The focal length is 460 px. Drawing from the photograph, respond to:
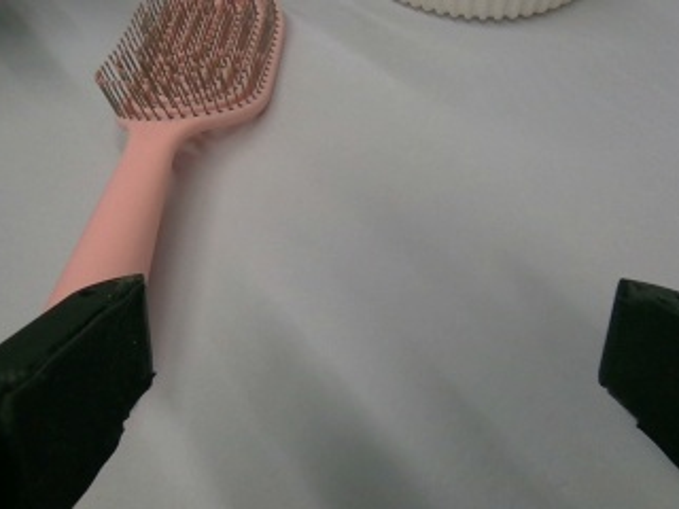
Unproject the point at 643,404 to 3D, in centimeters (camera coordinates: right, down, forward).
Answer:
(5.3, 2.6, 8.1)

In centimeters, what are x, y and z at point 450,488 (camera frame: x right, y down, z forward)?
(2.9, 6.2, 12.2)

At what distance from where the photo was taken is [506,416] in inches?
5.14

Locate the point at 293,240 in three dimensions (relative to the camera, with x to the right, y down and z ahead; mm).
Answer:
(-17, -5, 171)

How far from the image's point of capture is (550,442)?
0.413 feet

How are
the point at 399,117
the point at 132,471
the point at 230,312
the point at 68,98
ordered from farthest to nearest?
1. the point at 68,98
2. the point at 399,117
3. the point at 230,312
4. the point at 132,471

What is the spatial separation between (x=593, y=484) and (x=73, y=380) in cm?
12.4

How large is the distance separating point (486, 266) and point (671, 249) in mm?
61

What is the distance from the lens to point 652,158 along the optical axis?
0.18m

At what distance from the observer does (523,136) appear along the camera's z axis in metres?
0.19

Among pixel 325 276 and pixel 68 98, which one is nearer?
pixel 325 276

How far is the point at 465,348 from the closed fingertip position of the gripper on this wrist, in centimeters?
5.0

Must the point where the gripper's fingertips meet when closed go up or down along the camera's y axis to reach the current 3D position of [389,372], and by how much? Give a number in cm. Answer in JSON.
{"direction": "down", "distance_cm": 2.9}

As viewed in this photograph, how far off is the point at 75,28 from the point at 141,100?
0.12 metres

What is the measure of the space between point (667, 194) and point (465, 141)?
0.07 m

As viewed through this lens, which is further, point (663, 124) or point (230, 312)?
point (663, 124)

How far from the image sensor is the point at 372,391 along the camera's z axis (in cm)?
13.8

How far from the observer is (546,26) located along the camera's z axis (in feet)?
0.75

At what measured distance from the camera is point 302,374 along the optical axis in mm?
143

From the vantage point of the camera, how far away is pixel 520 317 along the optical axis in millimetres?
146

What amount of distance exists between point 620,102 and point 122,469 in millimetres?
229

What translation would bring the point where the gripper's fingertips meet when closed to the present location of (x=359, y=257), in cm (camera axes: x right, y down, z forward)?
(0.1, -0.5, 5.2)

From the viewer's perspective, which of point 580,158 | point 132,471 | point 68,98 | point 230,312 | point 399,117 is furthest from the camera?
point 68,98

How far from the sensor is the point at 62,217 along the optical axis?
0.19 meters

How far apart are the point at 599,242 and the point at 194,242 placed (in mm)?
145

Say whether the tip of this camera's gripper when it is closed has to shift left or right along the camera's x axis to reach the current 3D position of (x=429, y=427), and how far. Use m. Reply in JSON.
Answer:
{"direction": "right", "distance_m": 0.019}
